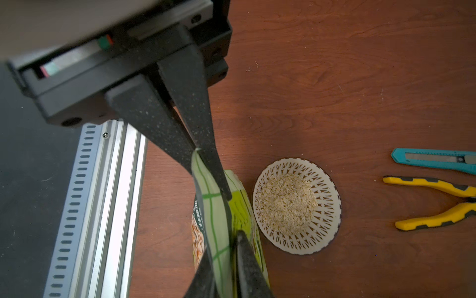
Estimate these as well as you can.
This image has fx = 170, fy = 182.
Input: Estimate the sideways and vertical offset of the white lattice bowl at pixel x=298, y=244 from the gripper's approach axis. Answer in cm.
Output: right by 9.1 cm and down by 12.1 cm
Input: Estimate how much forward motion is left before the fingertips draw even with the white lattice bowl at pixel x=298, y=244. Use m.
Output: 0.083 m
